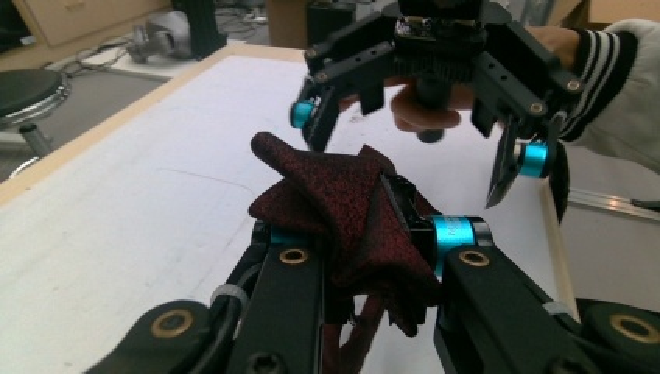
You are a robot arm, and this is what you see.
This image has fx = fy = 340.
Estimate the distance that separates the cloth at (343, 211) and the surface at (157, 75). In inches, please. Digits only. 93.8
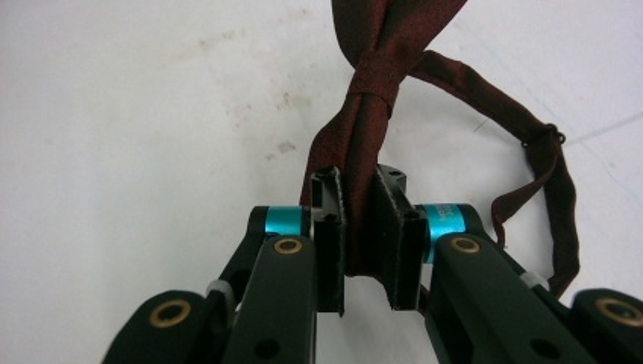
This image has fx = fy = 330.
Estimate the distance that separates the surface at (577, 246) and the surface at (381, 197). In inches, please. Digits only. 4.2
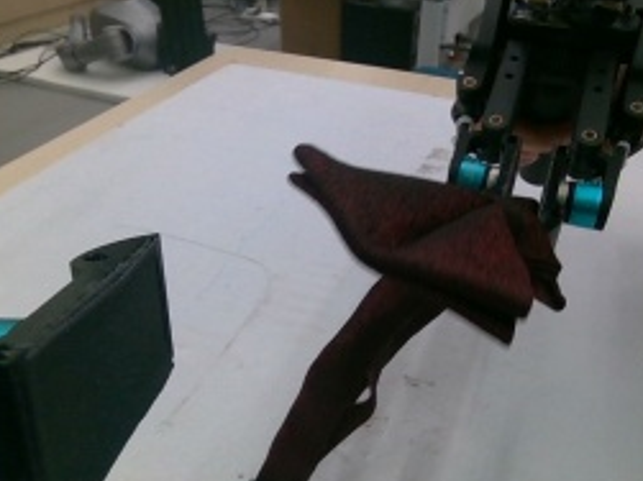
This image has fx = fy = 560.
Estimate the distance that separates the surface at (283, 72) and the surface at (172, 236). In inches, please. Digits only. 12.9
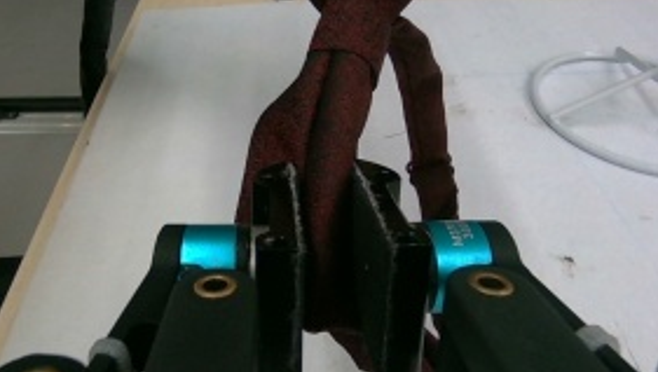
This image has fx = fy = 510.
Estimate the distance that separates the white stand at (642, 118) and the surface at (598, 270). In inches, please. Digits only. 5.8
